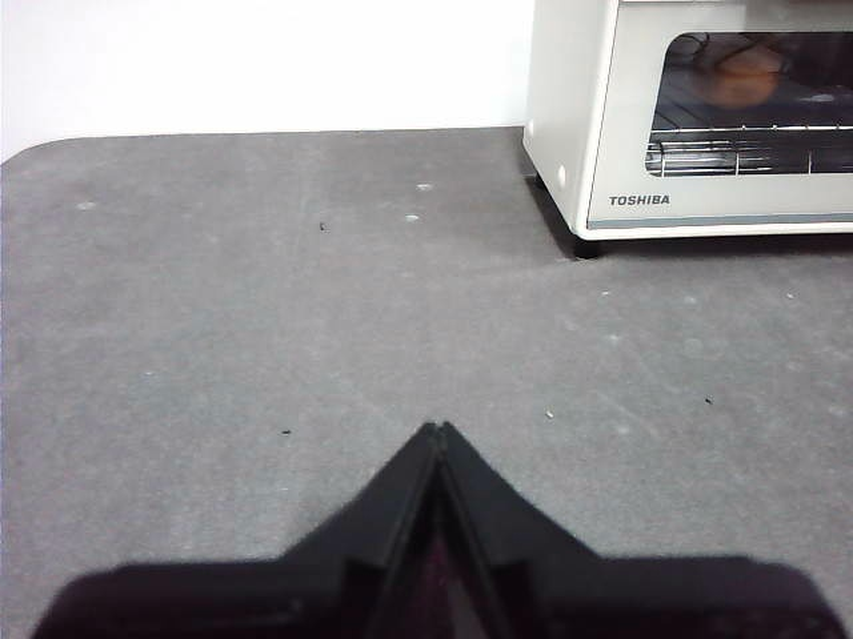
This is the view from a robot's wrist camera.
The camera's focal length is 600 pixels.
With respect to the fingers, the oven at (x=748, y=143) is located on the right.
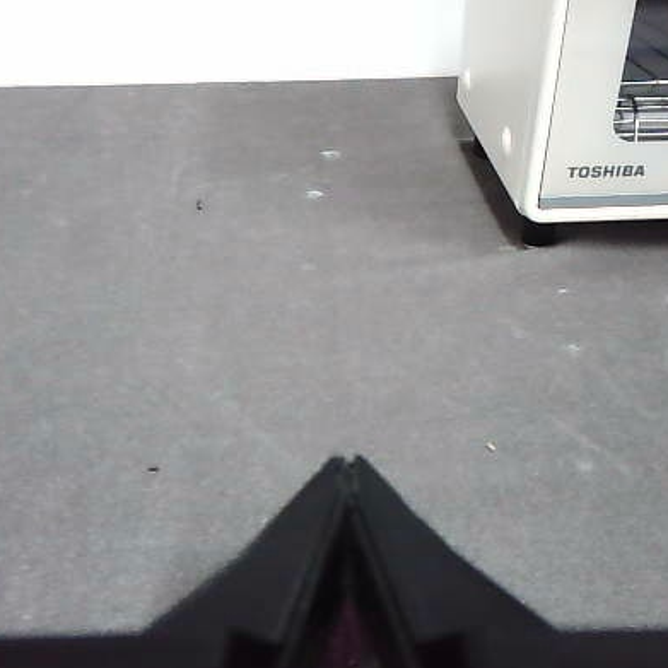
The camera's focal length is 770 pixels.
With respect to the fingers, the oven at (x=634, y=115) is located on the right.
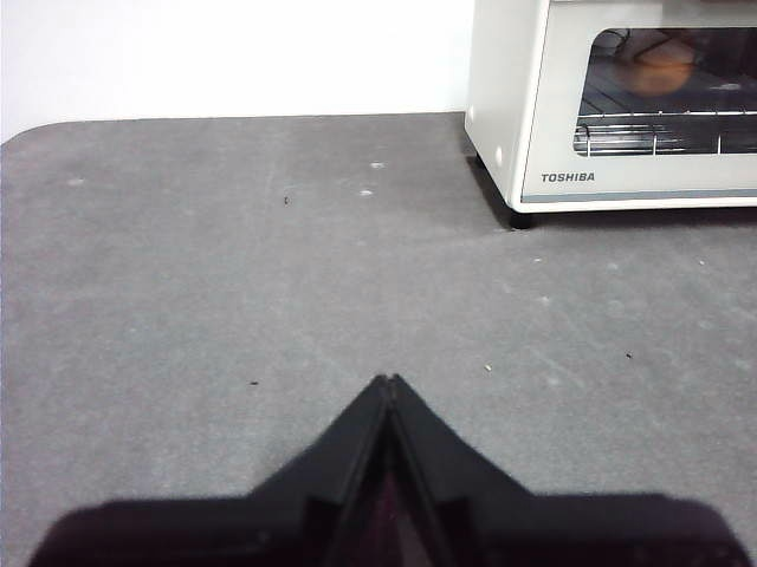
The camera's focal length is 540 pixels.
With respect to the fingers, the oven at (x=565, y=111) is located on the right.
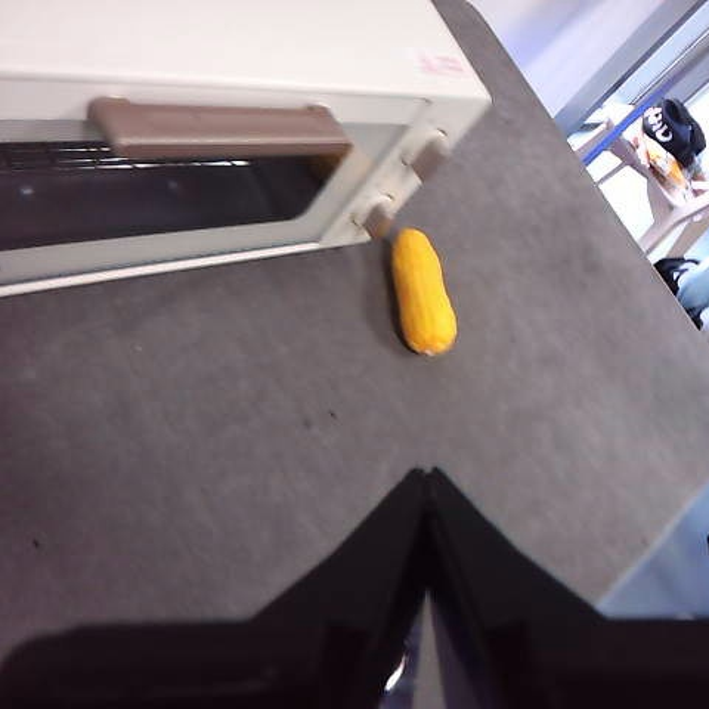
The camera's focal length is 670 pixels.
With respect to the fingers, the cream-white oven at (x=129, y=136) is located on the left.
